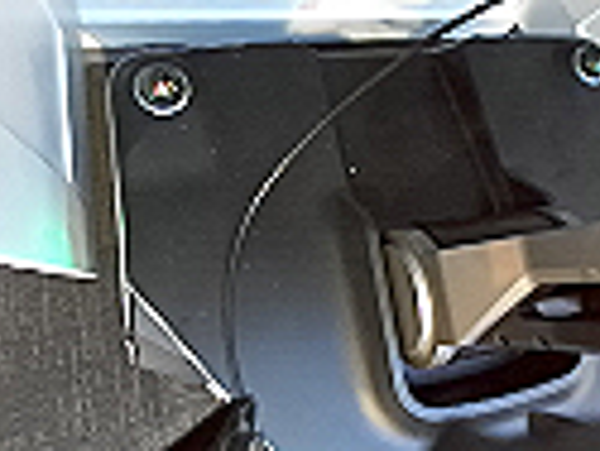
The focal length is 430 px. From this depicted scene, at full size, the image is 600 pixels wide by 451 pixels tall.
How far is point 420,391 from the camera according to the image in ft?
1.405

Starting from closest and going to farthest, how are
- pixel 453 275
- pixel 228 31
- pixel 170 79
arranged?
pixel 453 275 → pixel 170 79 → pixel 228 31

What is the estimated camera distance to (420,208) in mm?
487

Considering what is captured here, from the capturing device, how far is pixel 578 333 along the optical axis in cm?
24.2

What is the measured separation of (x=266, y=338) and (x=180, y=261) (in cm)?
10.6

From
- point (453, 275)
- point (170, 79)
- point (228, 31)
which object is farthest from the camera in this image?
point (228, 31)

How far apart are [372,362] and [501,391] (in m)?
0.138

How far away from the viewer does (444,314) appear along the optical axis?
12.76 inches

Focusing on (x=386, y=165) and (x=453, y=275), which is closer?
(x=453, y=275)

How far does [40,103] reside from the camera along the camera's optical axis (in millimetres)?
437

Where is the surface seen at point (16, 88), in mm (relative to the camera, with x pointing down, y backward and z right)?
(-121, -386, -250)

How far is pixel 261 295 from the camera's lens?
40.2 centimetres

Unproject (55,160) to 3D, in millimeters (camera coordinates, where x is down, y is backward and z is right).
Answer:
(-67, -453, -255)

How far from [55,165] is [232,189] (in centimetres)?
19.1

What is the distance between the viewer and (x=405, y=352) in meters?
0.380

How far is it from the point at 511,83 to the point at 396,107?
0.149 m

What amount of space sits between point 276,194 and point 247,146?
5.9 cm

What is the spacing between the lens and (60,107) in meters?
0.497

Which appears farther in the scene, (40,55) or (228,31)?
(228,31)

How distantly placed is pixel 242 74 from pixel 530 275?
0.349 meters

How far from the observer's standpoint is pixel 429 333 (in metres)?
0.342

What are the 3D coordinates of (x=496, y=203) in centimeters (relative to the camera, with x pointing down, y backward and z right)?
(-2.5, -50.3, 23.2)

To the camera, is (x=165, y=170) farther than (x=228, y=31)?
No
